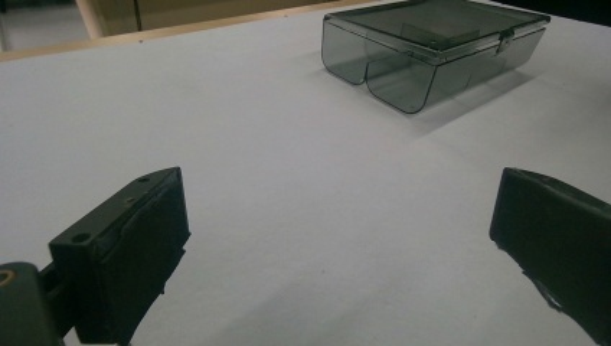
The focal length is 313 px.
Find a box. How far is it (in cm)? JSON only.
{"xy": [432, 50], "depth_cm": 21.5}
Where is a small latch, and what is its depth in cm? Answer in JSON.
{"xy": [504, 42], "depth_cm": 26.3}
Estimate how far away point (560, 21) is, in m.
0.519
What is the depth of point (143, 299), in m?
0.071
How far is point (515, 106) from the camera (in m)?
0.274
